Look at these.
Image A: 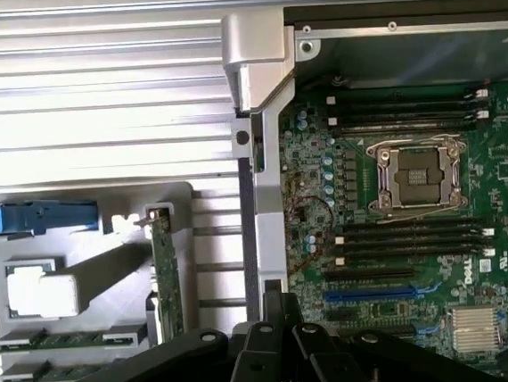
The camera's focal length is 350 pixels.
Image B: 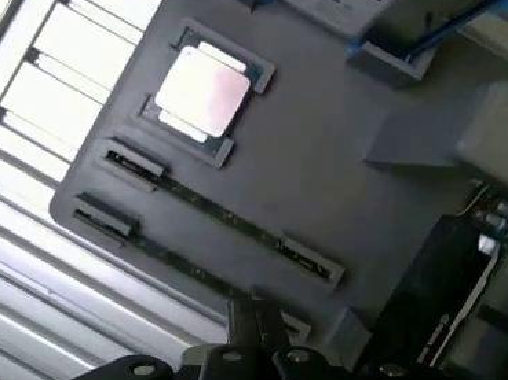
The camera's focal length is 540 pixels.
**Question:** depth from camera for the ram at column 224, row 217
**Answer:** Looking through the camera, the ram at column 224, row 217 is about 0.307 m away.

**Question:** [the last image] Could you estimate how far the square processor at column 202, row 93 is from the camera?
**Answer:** From where the picture was taken, the square processor at column 202, row 93 is about 0.289 m away.

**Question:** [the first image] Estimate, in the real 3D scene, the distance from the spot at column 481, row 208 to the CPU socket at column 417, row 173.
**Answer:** The spot at column 481, row 208 and the CPU socket at column 417, row 173 sit about 0.077 m from each other.

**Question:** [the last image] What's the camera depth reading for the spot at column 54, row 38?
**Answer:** The scene depth at the spot at column 54, row 38 is 0.303 m.

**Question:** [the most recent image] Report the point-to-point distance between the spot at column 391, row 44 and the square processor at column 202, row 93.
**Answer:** The direct distance between the spot at column 391, row 44 and the square processor at column 202, row 93 works out to 0.101 m.

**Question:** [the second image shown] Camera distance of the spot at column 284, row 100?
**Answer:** In camera coordinates, the spot at column 284, row 100 has a depth of 0.306 m.

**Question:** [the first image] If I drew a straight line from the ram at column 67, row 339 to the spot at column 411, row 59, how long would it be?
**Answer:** In the real scene, the ram at column 67, row 339 and the spot at column 411, row 59 are separated by 0.421 m, point to point.

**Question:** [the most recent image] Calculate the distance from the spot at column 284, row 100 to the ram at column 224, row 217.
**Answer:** The vector from the spot at column 284, row 100 to the ram at column 224, row 217 has a length of 0.074 m.

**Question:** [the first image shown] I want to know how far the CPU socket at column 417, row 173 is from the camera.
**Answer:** The camera's distance to the CPU socket at column 417, row 173 comes out to 0.356 m.

